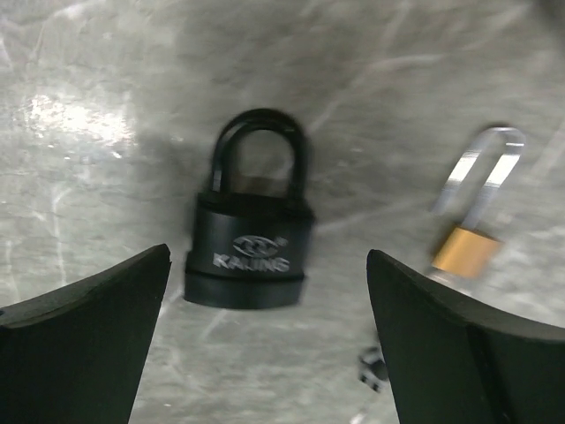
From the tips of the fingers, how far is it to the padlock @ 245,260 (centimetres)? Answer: 1.0 cm
